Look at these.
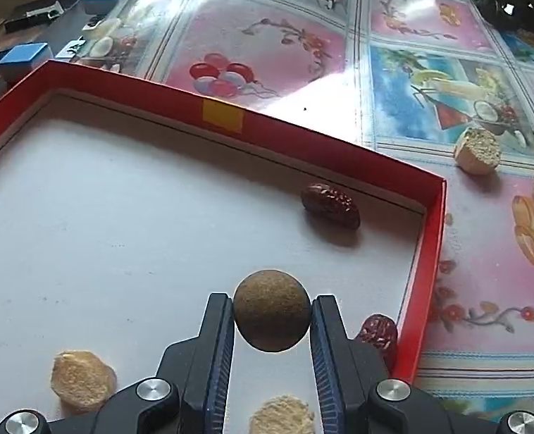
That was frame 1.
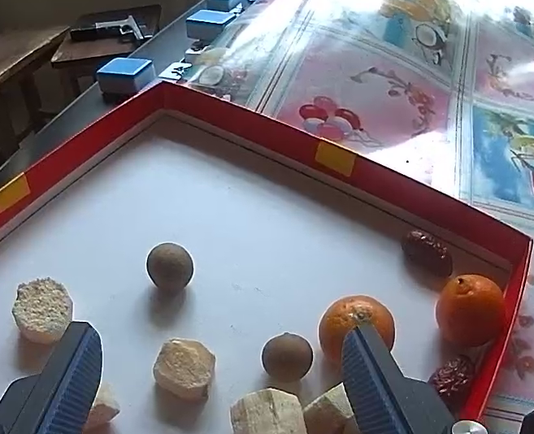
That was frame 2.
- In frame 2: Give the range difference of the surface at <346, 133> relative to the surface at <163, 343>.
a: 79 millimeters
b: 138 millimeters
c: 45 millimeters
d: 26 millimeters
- b
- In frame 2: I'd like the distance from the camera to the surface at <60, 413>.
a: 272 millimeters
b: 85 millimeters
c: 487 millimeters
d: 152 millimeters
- b
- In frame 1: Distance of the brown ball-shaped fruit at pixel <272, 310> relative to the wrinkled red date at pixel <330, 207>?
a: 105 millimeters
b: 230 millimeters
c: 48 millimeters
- a
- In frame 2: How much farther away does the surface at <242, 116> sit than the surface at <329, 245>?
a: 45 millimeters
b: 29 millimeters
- a
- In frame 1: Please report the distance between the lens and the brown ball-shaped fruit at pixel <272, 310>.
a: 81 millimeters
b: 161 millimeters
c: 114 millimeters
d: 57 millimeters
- c
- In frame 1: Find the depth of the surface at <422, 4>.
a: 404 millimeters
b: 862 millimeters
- a
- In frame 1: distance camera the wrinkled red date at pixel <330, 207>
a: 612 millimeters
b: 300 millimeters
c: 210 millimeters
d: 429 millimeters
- c
